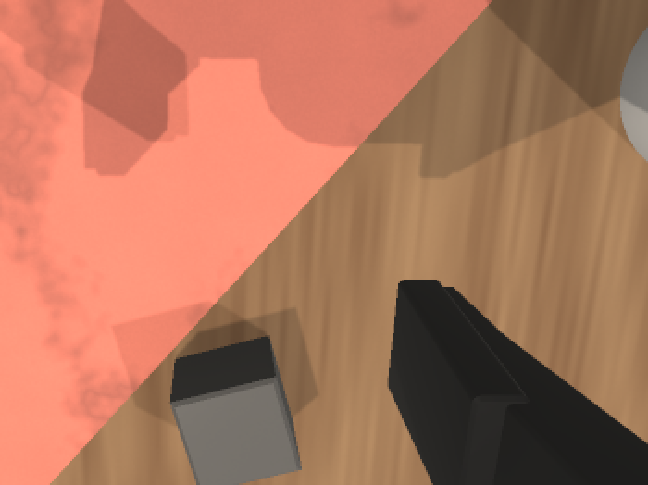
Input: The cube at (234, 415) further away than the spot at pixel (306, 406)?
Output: Nope.
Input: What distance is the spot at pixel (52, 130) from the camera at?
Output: 17.9 cm.
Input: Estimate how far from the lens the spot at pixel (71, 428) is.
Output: 20.2 cm.
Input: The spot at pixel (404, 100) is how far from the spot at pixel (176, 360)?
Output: 8.8 cm.
